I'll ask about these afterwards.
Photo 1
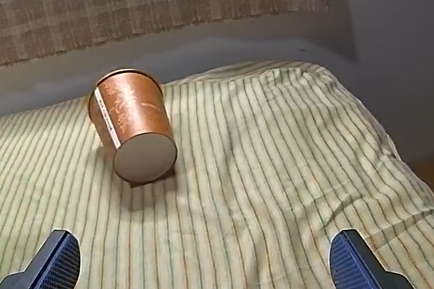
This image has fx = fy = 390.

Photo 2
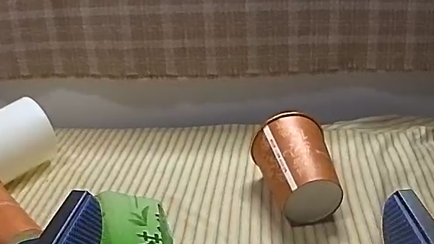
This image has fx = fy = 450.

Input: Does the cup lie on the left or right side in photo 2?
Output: right
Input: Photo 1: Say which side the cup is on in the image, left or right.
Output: left
